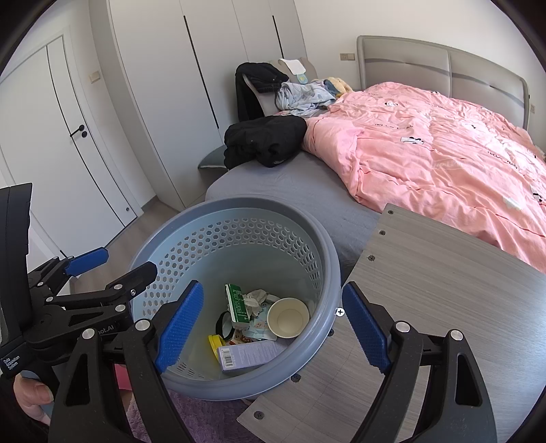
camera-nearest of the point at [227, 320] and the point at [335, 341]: the point at [335, 341]
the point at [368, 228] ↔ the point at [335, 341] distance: 12 inches
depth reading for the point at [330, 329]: 7 inches
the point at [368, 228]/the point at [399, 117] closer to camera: the point at [368, 228]
